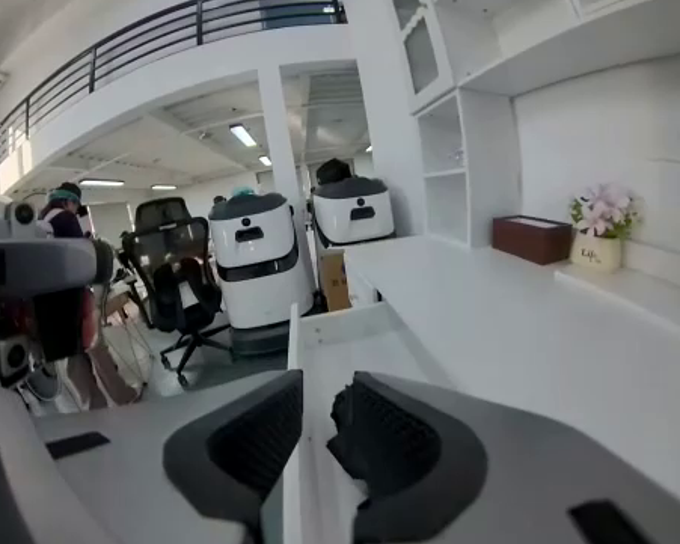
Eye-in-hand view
(1) Is pixel (241, 146) farther from the camera than pixel (454, 187), or is it the other way around? Answer in a sentence.
Solution: Measured from the camera, the farther of pixel (241, 146) and pixel (454, 187) is pixel (241, 146).
(2) Estimate the distance between the camera and pixel (281, 146). In m, please. Answer in a sentence.
Solution: Pixel (281, 146) has a depth from the camera of 1.96 m.
(3) How far is pixel (184, 284) from me, looking through this camera? In m, please. Answer in a sentence.
Solution: The distance between the lens and pixel (184, 284) is 1.24 m.
(4) What is the distance between pixel (184, 284) and pixel (241, 146), measured point to point? In m, please. Answer in a sentence.
Solution: The segment joining pixel (184, 284) and pixel (241, 146) has a length of 3.78 m.
